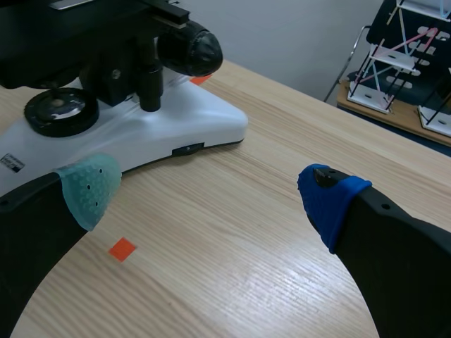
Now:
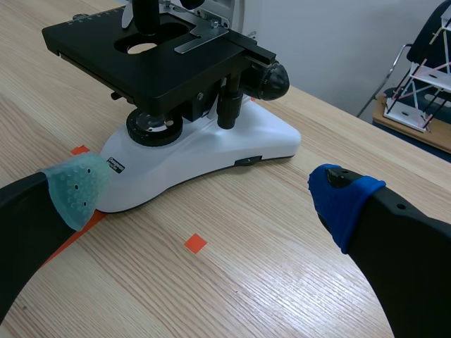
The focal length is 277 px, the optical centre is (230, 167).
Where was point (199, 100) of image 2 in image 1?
[115, 79]
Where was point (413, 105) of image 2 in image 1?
[375, 88]
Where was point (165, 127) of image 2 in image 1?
[73, 113]
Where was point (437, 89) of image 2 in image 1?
[397, 70]
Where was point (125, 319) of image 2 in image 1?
out of view
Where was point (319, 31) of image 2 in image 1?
[279, 16]
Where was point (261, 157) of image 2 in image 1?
[203, 144]
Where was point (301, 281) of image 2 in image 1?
[248, 283]
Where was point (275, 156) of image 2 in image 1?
[220, 142]
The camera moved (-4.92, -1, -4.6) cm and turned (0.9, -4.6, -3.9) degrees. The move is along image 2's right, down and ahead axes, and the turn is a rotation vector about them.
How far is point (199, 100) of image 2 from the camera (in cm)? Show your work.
Same point in image 1: (115, 79)
Lens distortion: small
Without the rotation = (115, 79) rotated by (-0.9, 4.6, 3.9) degrees = (147, 80)
Parallax in x = 147 − 199 = -52 px
Pixels from centre = 147 − 230 = -83 px
Depth = (focal length × move right − pixels from centre × move ahead) / parallax = (277 × (-4.92) − (-83) × (-4.6)) / (-52) = (-1362.84 − 381.8) / (-52) = -1744.64 / (-52) = 33.6 cm
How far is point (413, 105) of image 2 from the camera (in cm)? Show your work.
Same point in image 1: (375, 88)
Lens distortion: small
Without the rotation = (375, 88) rotated by (-0.9, 4.6, 3.9) degrees = (409, 100)
Parallax in y = 100 − 105 = -5 px, too small to triangulate
Depth by eye ≈ 109.6 cm
